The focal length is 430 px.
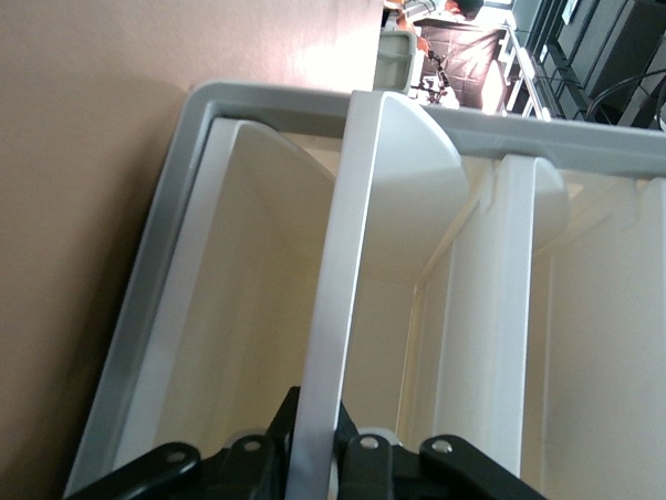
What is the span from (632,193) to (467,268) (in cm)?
8.3

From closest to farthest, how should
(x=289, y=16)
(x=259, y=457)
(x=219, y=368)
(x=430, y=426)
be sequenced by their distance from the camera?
(x=259, y=457), (x=219, y=368), (x=430, y=426), (x=289, y=16)

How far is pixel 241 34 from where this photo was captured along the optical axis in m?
0.245

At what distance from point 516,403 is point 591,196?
4.66 inches

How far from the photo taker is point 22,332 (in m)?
0.126

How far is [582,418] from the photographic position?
211mm

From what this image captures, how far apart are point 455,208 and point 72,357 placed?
19.2cm

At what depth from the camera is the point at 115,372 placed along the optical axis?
0.161m

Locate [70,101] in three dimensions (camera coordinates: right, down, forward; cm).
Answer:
(-7.8, -4.4, 12.8)

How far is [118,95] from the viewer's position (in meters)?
0.149

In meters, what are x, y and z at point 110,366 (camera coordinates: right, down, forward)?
(-0.084, 0.044, 0.162)

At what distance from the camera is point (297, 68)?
380 millimetres

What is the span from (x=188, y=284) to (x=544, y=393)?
0.213m

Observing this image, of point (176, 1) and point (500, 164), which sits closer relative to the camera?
point (176, 1)

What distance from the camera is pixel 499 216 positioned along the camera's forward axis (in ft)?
0.596

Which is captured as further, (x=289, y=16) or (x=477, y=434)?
(x=289, y=16)

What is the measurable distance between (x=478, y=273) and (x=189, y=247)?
4.99 inches

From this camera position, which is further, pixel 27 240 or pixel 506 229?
pixel 506 229

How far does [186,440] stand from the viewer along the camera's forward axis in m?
0.189

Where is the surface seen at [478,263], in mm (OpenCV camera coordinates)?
(67, 6, 197)

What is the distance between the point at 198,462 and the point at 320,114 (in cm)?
14.6

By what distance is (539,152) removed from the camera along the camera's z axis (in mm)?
189

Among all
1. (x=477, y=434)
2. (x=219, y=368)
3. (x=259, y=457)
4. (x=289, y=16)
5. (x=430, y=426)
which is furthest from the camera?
(x=289, y=16)
